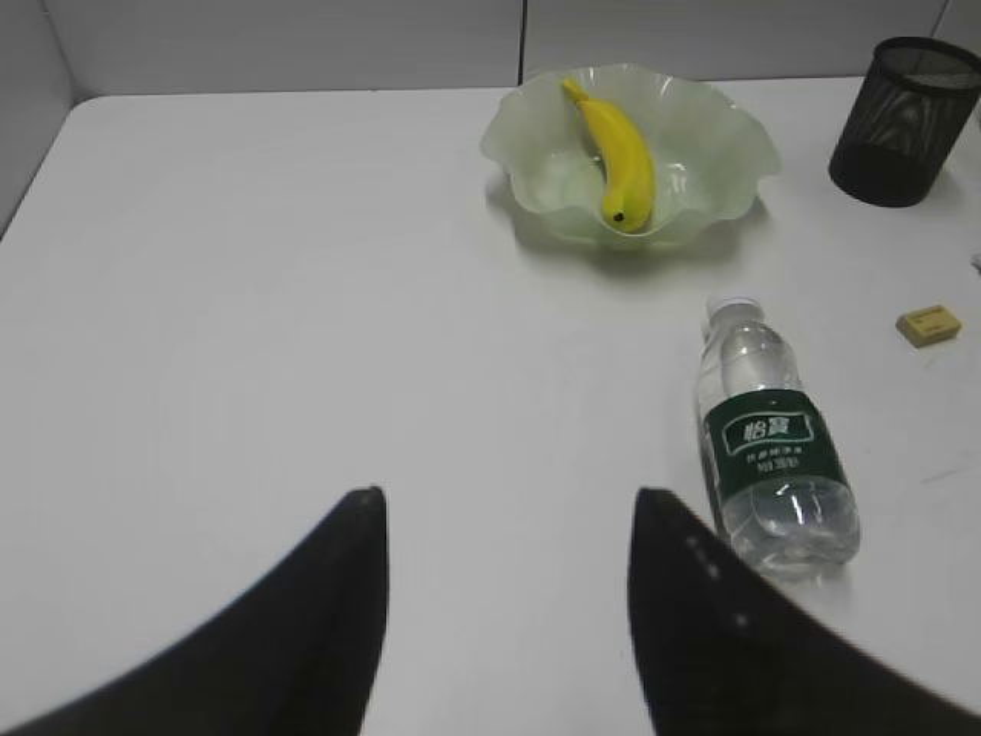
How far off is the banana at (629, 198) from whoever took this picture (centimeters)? 49.7 cm
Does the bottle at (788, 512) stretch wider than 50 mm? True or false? true
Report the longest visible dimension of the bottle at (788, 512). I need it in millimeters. 166 mm
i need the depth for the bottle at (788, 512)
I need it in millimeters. 351 mm
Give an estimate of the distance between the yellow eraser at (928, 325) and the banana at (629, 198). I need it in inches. 8.1 in
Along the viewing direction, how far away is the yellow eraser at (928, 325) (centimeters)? 48.5 cm
